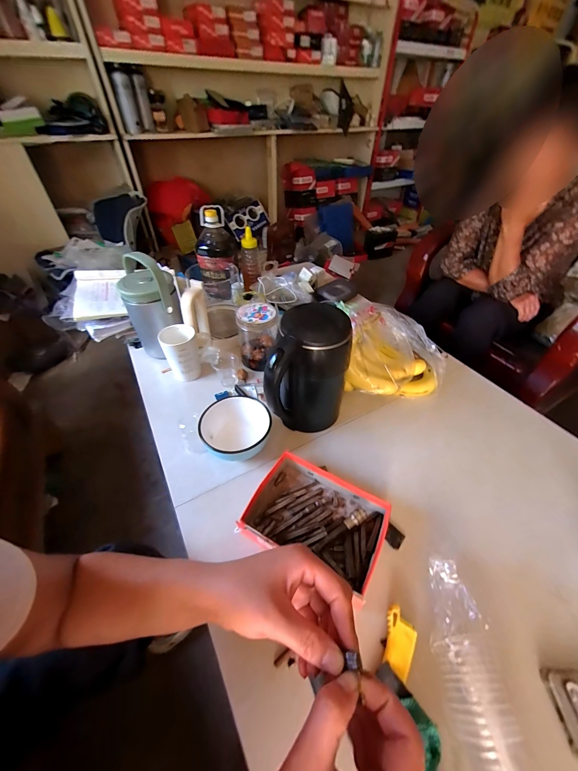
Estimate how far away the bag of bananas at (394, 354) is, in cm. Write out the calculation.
Edges: (349, 363), (445, 362)
Actual span ~ 23.5 cm
Span in the image = sqrt((445 - 349)**2 + (363 - 362)**2) = 96 px
Focal length ~ 290 px
Distance = focal length * actual span / span in the image = 290 * 23.5 / 96 = 71.0 cm
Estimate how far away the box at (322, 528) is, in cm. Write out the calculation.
Edges: (258, 486), (378, 559)
Actual span ~ 23.3 cm
Span in the image = sqrt((378 - 258)**2 + (559 - 486)**2) = 140 px
Distance = focal length * actual span / span in the image = 290 * 23.3 / 140 = 48.3 cm
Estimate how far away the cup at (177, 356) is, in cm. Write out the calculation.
Edges: (173, 325), (189, 382)
Actual span ~ 14.8 cm
Span in the image = sqrt((189 - 173)**2 + (382 - 325)**2) = 59 px
Distance = focal length * actual span / span in the image = 290 * 14.8 / 59 = 72.7 cm
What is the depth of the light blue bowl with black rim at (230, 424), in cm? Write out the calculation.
Edges: (197, 428), (270, 428)
Actual span ~ 15.2 cm
Span in the image = 270 - 197 = 73 px
Distance = focal length * actual span / span in the image = 290 * 15.2 / 73 = 60.4 cm
